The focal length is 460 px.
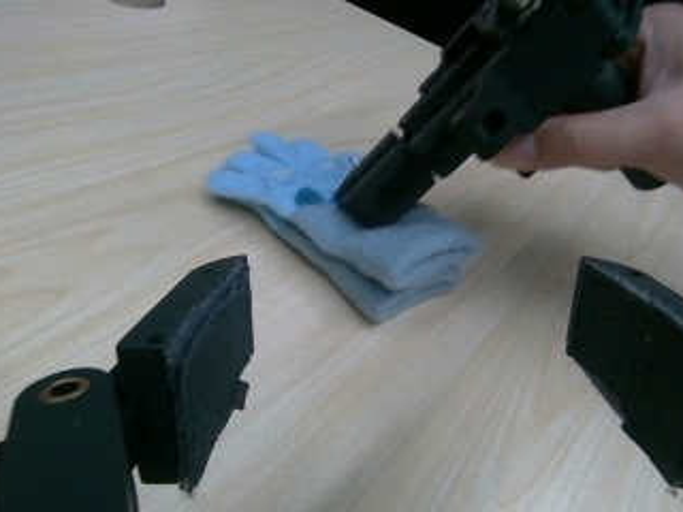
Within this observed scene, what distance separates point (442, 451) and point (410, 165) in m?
0.111

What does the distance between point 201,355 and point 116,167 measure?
0.200 meters

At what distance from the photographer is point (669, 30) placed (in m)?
0.164

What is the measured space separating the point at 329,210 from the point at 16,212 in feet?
0.439

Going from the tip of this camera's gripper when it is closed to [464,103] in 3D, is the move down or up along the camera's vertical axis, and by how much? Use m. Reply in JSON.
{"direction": "up", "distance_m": 0.062}

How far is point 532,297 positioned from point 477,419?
85mm

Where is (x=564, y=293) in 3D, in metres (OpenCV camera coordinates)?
(0.120, 0.020, 0.240)

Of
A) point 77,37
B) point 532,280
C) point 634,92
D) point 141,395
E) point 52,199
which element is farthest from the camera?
point 77,37

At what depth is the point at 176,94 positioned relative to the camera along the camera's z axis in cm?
30.6

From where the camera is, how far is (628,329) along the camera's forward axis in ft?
0.257

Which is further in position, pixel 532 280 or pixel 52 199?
pixel 532 280

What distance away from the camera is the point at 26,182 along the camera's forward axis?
0.723 ft

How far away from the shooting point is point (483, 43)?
0.188 m

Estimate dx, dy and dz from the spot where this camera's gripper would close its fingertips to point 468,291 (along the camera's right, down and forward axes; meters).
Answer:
(0.046, 0.010, 0.114)

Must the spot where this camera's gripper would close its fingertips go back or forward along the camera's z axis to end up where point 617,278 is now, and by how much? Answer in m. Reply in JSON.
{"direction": "back", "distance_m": 0.031}

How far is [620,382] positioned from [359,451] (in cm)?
9.9

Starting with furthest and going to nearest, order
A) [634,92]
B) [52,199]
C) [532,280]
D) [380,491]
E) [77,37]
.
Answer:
[77,37] > [532,280] > [52,199] > [634,92] > [380,491]

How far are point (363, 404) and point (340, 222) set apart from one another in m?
0.077

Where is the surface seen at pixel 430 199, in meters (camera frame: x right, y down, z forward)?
(0.054, -0.034, 0.278)

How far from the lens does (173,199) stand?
0.233 m

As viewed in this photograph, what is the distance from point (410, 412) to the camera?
0.564 ft

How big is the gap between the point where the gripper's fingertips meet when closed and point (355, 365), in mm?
79

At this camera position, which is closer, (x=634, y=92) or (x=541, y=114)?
(x=541, y=114)

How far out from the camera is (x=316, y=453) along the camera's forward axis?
0.508ft

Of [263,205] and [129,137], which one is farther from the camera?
[129,137]

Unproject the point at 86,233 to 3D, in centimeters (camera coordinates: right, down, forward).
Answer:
(-10.9, -1.0, 20.6)

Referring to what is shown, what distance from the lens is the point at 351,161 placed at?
0.256 m
